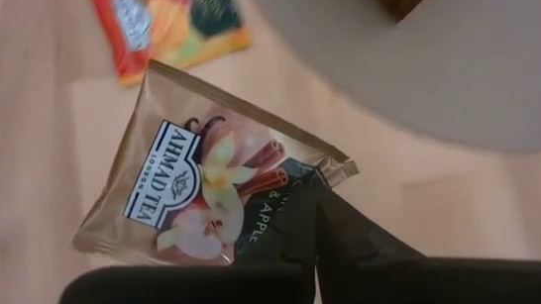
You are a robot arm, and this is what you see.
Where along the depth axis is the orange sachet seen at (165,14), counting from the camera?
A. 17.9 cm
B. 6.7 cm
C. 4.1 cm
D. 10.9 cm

A

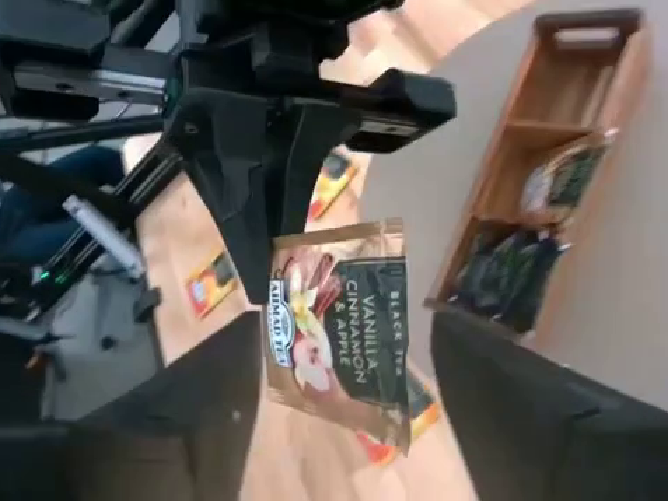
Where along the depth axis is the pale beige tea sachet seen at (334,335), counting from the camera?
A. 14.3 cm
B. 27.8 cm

A

